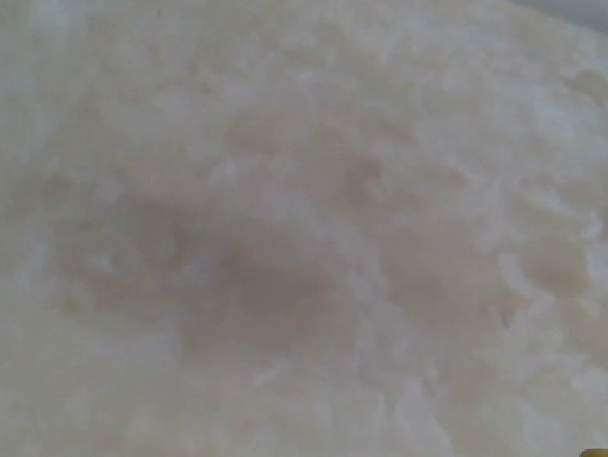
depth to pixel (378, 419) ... 25.6 cm
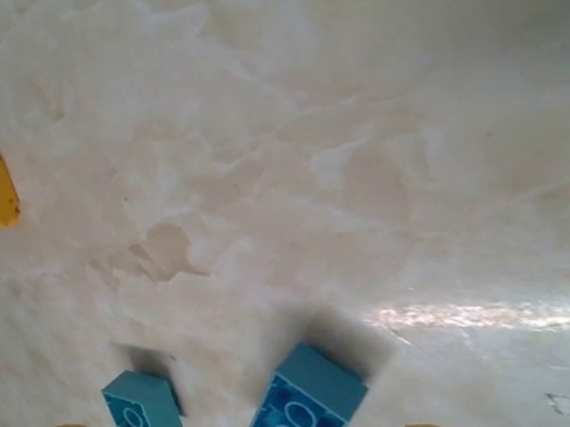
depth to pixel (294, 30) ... 16.3 cm
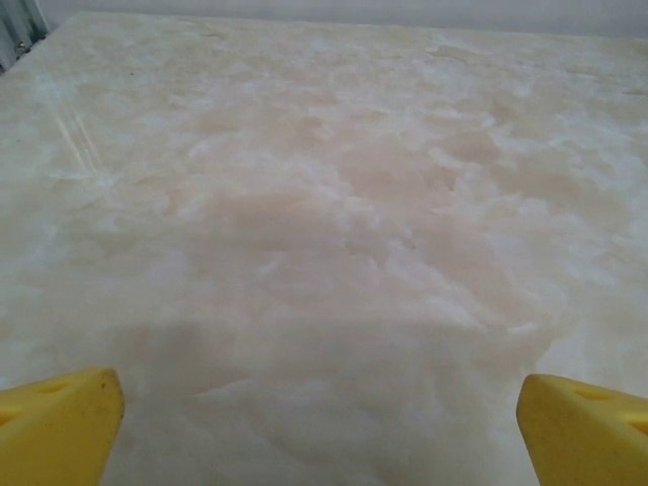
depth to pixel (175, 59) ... 33.6 cm
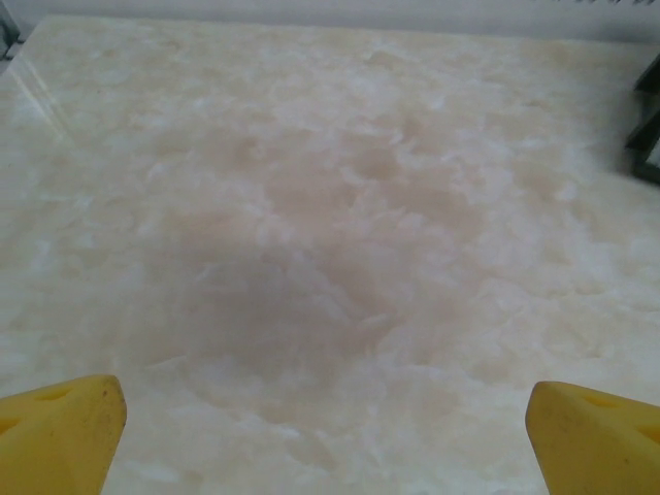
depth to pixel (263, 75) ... 39.2 cm
